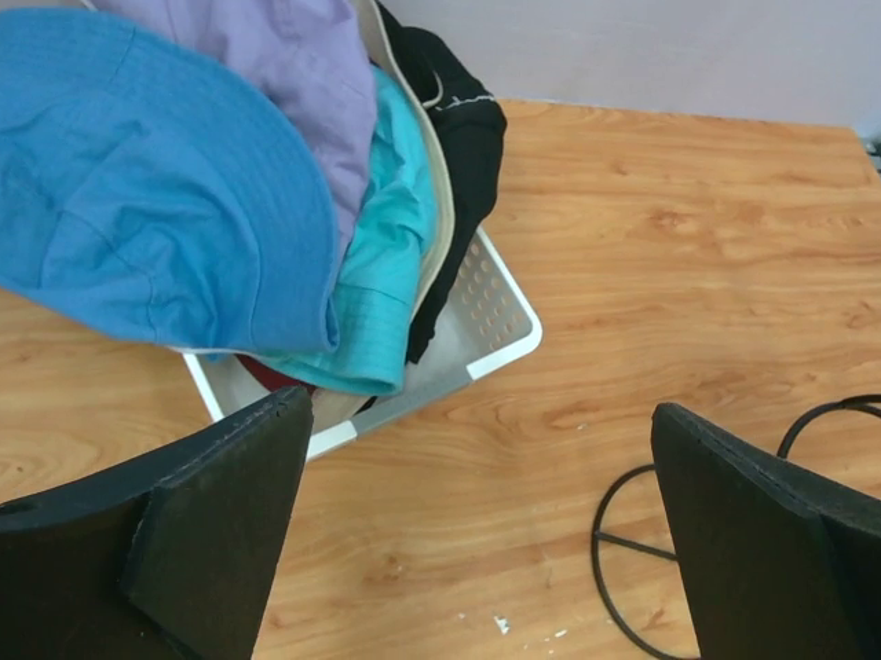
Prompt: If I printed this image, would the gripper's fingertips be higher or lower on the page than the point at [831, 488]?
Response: In the image, the gripper's fingertips appear higher than the point at [831, 488].

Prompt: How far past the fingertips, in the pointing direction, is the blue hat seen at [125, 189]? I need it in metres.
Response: 0.190 m or so.

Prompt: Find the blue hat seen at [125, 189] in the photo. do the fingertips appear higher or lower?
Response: In the photo, the fingertips appear lower than the blue hat seen at [125, 189].

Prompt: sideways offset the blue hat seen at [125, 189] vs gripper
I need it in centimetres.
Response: Just about 20.3 cm to the left.

